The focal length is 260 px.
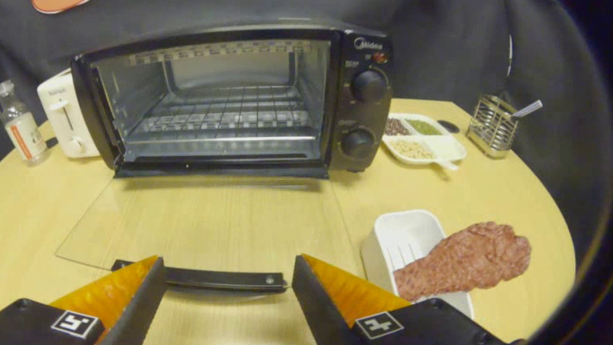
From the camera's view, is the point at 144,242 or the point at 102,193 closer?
the point at 144,242

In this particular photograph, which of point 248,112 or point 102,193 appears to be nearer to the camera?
point 102,193

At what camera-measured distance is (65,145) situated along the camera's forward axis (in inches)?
10.62

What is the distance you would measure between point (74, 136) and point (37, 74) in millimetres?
431

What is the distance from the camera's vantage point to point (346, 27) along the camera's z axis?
21.3 cm

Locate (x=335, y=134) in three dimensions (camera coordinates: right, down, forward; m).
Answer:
(0.033, -0.047, 0.278)

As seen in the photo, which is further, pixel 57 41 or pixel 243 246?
pixel 57 41

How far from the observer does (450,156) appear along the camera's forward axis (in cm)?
38.0

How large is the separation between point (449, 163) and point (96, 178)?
0.525 meters

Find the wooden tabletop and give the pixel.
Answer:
[10,228]

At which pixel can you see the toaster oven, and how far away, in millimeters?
[235,101], 397 millimeters

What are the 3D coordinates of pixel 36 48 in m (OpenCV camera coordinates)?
(-0.662, -0.381, 0.295)

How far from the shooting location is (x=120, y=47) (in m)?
0.175

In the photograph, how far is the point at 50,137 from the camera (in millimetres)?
343

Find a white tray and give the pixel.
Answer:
(399, 238)

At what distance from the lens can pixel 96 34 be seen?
0.363 meters

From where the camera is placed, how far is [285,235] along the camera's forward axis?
252 millimetres

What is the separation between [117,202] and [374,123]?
32.0 centimetres

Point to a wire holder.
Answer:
[493, 125]

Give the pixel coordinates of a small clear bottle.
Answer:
(22, 125)

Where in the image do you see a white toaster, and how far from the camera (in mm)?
(64,112), 234 mm

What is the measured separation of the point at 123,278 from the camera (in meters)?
0.092

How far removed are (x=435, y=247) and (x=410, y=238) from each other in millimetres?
38
